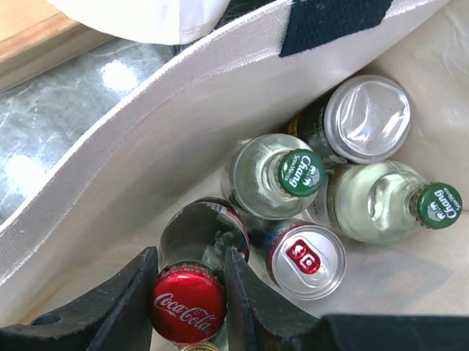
**Question:** From the camera's view, which side of the red-capped dark bottle at column 189, row 294 should I push, right or left, to slide it toward the green bottle at column 379, row 202?
**Answer:** left

**Question:** Would a person facing the camera need to reach to their right to get the green bottle at column 379, row 202?
**Answer:** no

**Question:** To focus on the green bottle at column 379, row 202 instead of the red-capped dark bottle at column 189, row 294, should a photographer set the lens farther or nearer?
**Answer:** farther

